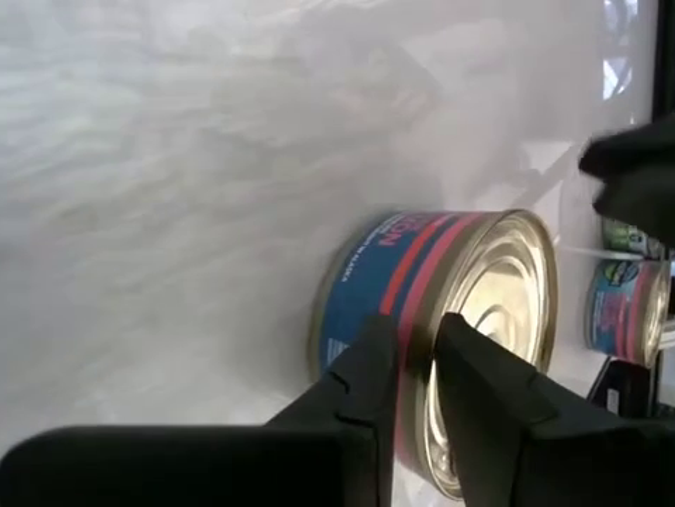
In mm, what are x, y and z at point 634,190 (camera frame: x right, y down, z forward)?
(77, -16, 112)

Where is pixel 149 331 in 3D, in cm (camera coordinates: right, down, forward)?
(-4.1, 1.7, 10.2)

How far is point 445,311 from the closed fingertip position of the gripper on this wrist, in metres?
0.011

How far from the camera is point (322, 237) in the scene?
13.5cm

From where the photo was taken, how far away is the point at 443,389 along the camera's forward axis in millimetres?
91

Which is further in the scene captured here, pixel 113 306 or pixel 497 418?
pixel 113 306

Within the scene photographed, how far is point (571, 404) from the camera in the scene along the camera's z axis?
0.060 metres

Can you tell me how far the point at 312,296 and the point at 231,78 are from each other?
0.205 ft

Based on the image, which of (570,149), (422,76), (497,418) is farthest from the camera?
(570,149)

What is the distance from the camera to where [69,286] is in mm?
90

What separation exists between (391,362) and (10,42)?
0.083 meters

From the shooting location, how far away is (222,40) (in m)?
0.105

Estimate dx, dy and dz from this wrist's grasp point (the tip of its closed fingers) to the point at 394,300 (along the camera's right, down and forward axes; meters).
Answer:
(-0.003, -0.008, 0.009)

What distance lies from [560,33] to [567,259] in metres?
0.141

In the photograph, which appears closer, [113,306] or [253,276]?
[113,306]

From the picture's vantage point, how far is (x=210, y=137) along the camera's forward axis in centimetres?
10.6

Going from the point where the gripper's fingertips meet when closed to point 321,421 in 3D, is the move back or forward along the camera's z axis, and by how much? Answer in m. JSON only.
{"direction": "back", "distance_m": 0.049}

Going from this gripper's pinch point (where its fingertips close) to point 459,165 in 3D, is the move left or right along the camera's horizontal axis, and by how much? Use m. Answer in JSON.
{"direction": "right", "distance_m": 0.031}

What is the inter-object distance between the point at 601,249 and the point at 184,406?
349 mm

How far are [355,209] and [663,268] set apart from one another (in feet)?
1.029

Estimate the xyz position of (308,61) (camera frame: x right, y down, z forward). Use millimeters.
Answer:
(-8, -51, 122)

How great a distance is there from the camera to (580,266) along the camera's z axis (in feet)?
1.047

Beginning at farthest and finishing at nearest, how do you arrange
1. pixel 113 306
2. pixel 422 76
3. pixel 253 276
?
pixel 422 76 > pixel 253 276 > pixel 113 306

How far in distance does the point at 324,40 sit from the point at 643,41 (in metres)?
0.369

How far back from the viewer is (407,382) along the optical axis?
0.350ft

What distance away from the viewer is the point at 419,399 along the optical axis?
0.344ft

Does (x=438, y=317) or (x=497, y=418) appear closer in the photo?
(x=497, y=418)
